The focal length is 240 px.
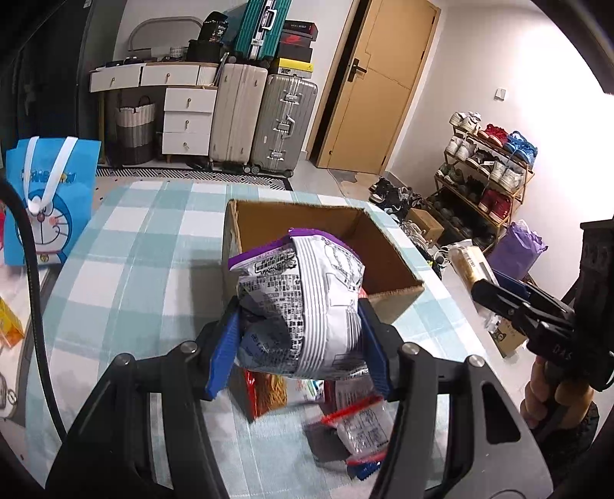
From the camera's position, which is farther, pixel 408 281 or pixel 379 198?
pixel 379 198

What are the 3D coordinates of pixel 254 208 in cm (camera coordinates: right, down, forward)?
(-6.6, -4.7, 33.5)

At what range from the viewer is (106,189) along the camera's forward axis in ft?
4.307

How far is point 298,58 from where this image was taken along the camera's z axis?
1.527 meters

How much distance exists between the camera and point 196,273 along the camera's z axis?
0.354 meters

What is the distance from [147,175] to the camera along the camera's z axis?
5.118 ft

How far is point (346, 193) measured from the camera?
233.2cm

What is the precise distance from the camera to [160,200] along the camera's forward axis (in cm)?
47.2

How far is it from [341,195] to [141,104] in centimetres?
209.5

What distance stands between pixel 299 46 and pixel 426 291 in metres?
1.989

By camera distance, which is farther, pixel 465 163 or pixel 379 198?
pixel 379 198

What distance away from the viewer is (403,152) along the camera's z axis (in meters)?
2.678

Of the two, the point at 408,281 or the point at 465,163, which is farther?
the point at 465,163

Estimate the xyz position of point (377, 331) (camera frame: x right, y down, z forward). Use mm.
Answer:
(31, 36, 86)

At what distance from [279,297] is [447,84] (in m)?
2.950

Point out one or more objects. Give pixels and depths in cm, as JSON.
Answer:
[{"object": "puffy white-and-purple snack bag", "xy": [307, 292], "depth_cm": 9.7}, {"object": "checked tablecloth", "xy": [127, 246], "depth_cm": 34.5}, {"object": "open cardboard box", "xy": [384, 250], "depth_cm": 34.9}]

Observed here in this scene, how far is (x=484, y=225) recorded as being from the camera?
1.492m

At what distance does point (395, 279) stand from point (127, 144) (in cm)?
213.7
